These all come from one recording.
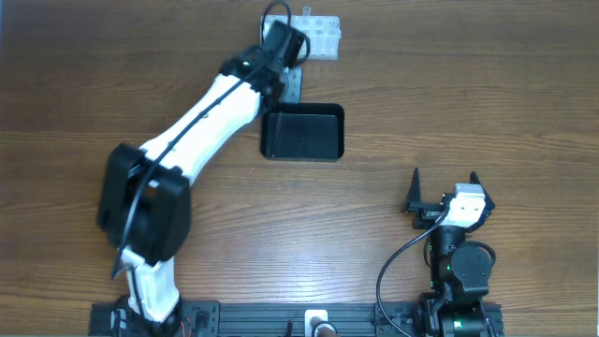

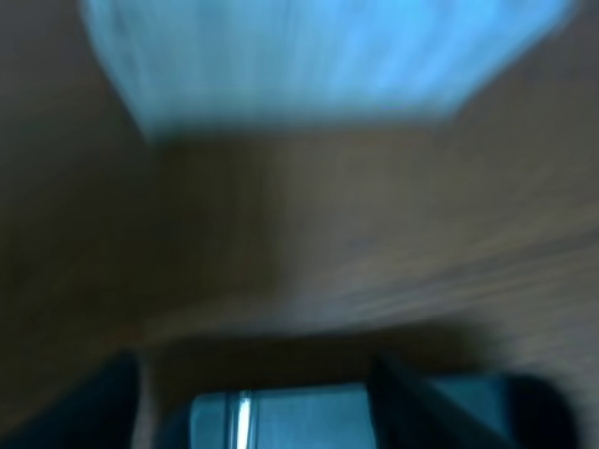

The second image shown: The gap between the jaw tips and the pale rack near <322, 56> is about 16.1 cm.
